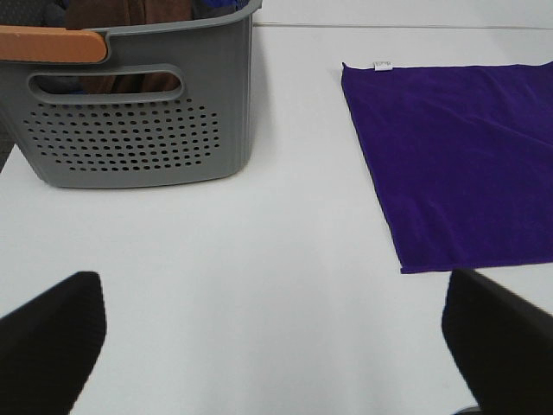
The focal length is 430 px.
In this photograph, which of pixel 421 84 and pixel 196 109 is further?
pixel 421 84

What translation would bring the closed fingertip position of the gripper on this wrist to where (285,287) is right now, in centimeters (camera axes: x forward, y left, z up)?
(26.9, -1.0, -5.9)

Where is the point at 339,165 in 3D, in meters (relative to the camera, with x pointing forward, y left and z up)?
(0.490, -0.074, 0.026)

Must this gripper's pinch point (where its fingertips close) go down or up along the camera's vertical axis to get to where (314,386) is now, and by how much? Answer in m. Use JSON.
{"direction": "down", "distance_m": 0.123}

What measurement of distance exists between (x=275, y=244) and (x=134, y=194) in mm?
160

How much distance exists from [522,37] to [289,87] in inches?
15.61

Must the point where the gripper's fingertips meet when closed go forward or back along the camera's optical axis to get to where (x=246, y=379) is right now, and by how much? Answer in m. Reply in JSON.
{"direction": "forward", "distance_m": 0.218}

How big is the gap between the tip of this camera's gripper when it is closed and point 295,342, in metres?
0.257

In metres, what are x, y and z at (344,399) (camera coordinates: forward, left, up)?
(0.331, -0.053, -0.162)

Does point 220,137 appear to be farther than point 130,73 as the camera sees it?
Yes

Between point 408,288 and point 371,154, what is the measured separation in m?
0.170

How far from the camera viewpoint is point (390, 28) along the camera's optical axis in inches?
26.95

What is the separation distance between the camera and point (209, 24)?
0.316 m

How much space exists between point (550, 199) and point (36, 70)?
51.0 cm

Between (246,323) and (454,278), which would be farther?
(246,323)

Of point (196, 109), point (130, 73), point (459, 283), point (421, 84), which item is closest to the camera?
point (459, 283)

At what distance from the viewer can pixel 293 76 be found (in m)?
0.595

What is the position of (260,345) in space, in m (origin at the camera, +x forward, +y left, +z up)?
(0.355, 0.012, -0.130)

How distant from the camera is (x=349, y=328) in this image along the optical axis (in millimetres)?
367

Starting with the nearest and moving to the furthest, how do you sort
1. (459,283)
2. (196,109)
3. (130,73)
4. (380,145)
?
1. (459,283)
2. (130,73)
3. (196,109)
4. (380,145)

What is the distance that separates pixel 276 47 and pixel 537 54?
0.393 m

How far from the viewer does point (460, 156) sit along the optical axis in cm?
50.1

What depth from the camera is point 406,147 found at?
0.510 meters

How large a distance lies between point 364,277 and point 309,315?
0.065 m

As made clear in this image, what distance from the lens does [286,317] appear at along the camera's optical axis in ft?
1.219

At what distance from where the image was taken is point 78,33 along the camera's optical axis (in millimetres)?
303

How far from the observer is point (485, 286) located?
0.344 feet
